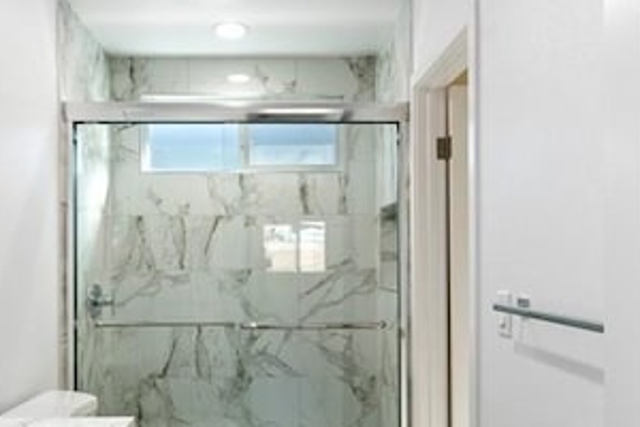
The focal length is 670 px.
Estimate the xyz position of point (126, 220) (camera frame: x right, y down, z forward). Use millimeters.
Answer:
(-872, 35, 2964)

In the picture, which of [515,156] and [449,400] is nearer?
[515,156]

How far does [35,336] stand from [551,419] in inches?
71.5

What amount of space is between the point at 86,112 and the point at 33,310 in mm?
899

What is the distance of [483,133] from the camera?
1906 mm

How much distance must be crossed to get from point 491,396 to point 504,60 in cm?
88

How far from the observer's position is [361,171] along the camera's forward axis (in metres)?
3.02

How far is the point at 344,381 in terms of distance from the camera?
304 cm

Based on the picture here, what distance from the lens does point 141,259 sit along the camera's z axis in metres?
2.96

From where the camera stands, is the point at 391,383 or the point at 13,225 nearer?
the point at 13,225

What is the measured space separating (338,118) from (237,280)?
845mm

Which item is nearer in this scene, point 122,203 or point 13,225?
point 13,225

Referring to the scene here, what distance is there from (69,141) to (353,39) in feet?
5.01

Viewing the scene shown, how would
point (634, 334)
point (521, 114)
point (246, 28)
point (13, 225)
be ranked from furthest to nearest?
point (246, 28) > point (13, 225) > point (521, 114) > point (634, 334)

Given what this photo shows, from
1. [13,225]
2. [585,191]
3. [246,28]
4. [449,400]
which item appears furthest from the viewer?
[246,28]

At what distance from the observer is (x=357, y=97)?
3816mm

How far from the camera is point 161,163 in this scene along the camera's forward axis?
2.95 m

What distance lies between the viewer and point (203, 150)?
2959mm

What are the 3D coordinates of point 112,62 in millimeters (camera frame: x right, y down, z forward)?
(-1170, -838, 3720)

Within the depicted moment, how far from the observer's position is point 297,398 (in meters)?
3.07

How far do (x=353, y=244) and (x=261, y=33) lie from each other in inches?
45.7

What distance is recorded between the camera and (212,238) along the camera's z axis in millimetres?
2995

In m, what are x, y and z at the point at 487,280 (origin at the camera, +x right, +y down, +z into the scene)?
(0.45, 0.19, 1.86)
